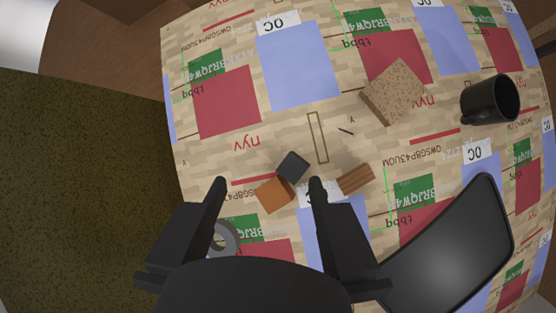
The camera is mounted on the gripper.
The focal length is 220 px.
is the camera less than 13 cm away from the tray near (451, 254)
(yes/no)
No
How much distance lies between the mug near (486, 99) and the box near (393, 92), point to point? Round it.
~14 cm
What is the depth value of the block near (293, 167)? Round it.
I'd say 27 cm.
Give me the depth of point (105, 75). Round it.
Somewhere near 149 cm.
Is the distance from the camera to point (242, 14) greater than the distance to the box near (393, 92)? (yes/no)
Yes
